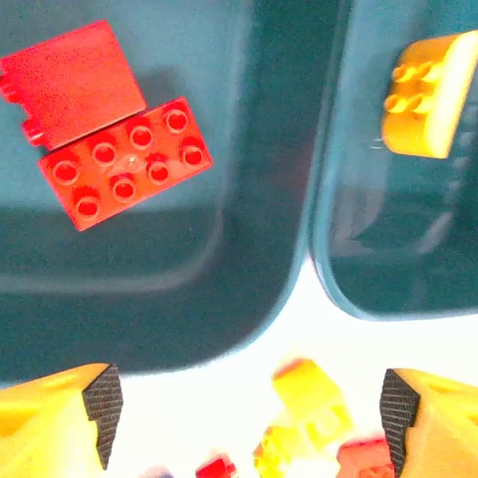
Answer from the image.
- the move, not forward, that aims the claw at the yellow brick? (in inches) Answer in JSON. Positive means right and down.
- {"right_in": 3.6, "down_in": -2.1}
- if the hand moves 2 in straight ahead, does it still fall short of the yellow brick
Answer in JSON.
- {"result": true}
